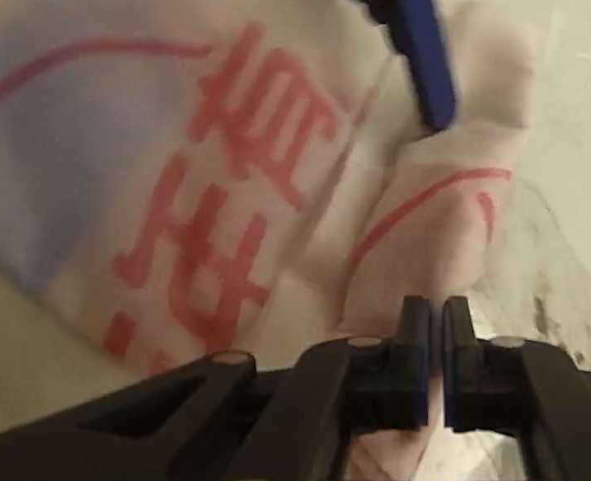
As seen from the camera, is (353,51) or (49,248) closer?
(49,248)

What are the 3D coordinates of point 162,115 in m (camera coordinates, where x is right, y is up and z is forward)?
(-0.041, 0.037, 0.182)

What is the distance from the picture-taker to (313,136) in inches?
8.14

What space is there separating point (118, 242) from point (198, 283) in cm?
2.6

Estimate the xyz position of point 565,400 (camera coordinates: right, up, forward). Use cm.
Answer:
(3.6, -2.3, 7.6)

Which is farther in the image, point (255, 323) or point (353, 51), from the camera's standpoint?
point (353, 51)

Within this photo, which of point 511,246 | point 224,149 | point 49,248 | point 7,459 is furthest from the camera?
point 511,246

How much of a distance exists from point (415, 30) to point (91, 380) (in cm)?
14.1

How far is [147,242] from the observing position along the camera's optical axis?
171mm

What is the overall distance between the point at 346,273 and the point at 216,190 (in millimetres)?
49

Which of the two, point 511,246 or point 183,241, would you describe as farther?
point 511,246

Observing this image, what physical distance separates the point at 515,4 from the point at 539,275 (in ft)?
0.491

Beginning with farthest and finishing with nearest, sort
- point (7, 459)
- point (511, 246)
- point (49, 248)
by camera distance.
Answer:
point (511, 246), point (49, 248), point (7, 459)

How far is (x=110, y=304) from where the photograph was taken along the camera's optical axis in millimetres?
162

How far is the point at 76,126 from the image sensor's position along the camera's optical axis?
0.169 m

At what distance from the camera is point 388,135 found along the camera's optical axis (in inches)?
8.77

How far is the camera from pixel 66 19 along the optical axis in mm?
173

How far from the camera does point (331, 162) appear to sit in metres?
0.208

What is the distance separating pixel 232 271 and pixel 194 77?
0.062m

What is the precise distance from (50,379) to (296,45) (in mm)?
139

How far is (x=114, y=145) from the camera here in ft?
0.567

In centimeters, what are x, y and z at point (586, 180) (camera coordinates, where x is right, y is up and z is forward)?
(14.4, 2.9, 28.0)

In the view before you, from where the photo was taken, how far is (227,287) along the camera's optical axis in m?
0.179
